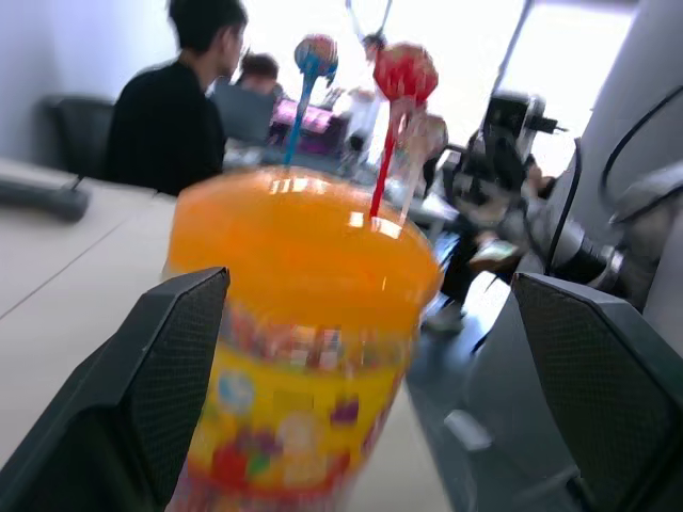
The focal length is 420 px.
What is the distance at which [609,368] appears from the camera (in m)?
0.068

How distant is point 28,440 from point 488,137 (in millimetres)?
440

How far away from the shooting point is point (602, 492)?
7.0cm

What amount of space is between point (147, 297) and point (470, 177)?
1.343 feet

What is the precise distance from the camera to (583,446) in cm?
7.4

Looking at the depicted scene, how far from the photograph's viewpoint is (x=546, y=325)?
8.8 centimetres

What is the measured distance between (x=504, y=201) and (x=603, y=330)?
0.393 metres

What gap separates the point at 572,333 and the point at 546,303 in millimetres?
11

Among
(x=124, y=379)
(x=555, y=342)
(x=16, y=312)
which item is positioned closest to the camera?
(x=124, y=379)

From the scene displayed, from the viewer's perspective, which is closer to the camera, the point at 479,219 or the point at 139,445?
the point at 139,445

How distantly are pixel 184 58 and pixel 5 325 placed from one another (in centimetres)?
97.9

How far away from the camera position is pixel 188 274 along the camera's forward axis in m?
0.093

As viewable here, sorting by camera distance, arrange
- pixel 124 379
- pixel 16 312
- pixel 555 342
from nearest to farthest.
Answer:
pixel 124 379, pixel 555 342, pixel 16 312

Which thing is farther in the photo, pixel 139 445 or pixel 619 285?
pixel 619 285

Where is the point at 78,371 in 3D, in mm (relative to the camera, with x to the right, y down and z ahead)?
(-39, 17, 61)

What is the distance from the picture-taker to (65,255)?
0.483 meters

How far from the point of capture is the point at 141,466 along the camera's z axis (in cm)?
6.1

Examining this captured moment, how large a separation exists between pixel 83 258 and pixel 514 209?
48.8 centimetres

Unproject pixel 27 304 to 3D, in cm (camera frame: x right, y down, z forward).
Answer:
(-28.8, 4.4, 38.1)

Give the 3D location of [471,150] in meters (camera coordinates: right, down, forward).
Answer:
(0.133, -0.109, 0.431)

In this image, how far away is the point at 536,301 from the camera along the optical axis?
0.093m

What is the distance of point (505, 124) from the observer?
16.37 inches
